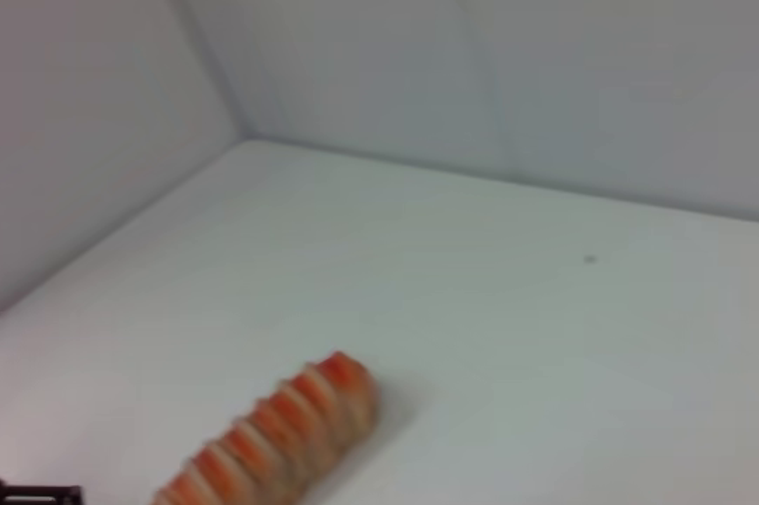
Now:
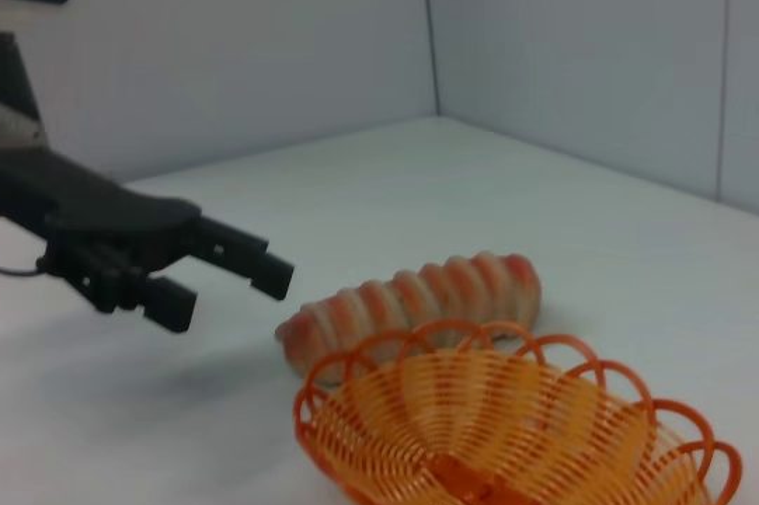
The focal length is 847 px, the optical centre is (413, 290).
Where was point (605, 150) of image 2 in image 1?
[402, 151]
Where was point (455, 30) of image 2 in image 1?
[220, 62]
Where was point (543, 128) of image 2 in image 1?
[340, 139]
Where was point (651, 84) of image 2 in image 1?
[416, 89]
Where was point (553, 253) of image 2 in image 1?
[380, 304]
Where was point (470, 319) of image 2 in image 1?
[313, 446]
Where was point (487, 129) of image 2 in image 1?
[292, 147]
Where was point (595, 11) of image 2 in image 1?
[338, 30]
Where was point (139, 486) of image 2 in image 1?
out of view
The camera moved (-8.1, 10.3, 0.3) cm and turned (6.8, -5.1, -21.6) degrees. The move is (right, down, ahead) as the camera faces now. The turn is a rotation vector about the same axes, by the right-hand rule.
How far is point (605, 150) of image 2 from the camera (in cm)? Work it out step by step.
In image 1: (402, 151)
Lens distortion: small
Without the rotation = (402, 151) rotated by (-6.8, 5.1, 21.6) degrees = (509, 270)
Parallax in y = 270 - 150 = 120 px
Pixels from centre = 270 - 290 = -20 px
Depth = (focal length * move down - pixels from centre * move ahead) / parallax = (847 * 10.3 - (-20) * 0.3) / 120 = (8724.1 - (-6)) / 120 = 8730.1 / 120 = 72.8 cm
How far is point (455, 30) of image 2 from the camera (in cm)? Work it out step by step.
In image 1: (220, 62)
Lens distortion: small
Without the rotation = (220, 62) rotated by (-6.8, 5.1, 21.6) degrees = (375, 128)
Parallax in y = 128 - 30 = 98 px
Pixels from centre = 128 - 290 = -162 px
Depth = (focal length * move down - pixels from centre * move ahead) / parallax = (847 * 10.3 - (-162) * 0.3) / 98 = (8724.1 - (-48.6)) / 98 = 8772.7 / 98 = 89.5 cm
